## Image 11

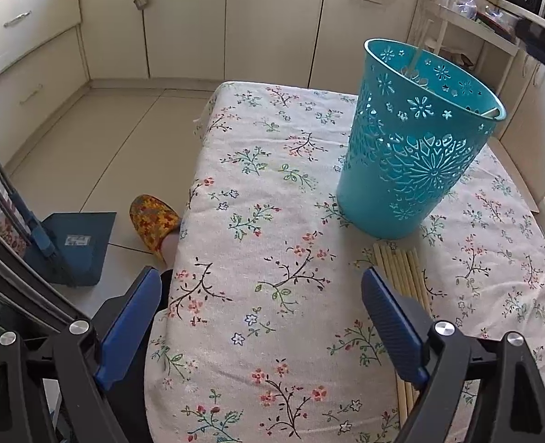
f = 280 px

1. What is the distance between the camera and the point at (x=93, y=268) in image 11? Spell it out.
Twenty-four inches.
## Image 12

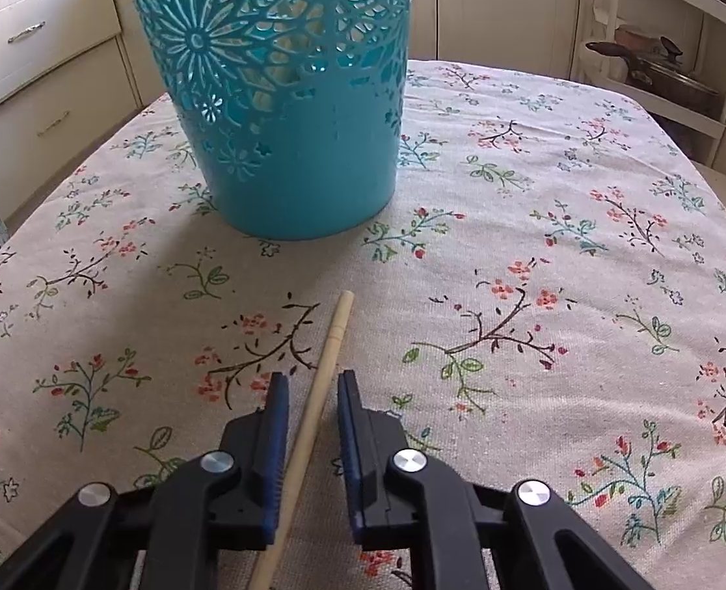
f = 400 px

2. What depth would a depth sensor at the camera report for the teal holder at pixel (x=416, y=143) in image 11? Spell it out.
Seven inches.
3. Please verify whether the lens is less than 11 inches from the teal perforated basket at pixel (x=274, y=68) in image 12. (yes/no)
Yes.
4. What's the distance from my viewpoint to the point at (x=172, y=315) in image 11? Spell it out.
Eight inches.
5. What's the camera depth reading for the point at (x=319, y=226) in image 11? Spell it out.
Ten inches.
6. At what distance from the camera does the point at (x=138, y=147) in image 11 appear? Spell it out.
Thirty-six inches.
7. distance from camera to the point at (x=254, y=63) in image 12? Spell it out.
Four inches.
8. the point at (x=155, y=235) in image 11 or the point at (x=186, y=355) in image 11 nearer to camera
The point at (x=186, y=355) in image 11.
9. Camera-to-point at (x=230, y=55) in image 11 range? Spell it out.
Forty inches.
